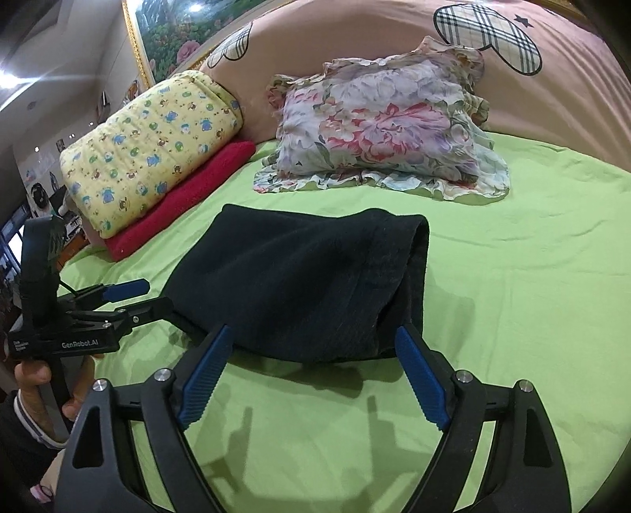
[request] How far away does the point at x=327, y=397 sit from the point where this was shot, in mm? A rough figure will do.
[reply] 167 mm
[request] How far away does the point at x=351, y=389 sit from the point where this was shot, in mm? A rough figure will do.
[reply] 166 mm
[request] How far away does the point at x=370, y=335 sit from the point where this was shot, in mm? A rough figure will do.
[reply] 138 mm
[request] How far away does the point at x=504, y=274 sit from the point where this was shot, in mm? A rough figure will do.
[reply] 182 mm
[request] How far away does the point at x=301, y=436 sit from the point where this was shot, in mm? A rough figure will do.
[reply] 147 mm
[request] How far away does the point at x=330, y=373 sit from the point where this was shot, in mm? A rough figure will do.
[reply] 180 mm
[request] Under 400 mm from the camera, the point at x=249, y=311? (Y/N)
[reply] Y
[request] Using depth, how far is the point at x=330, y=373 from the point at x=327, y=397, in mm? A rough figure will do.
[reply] 20 mm
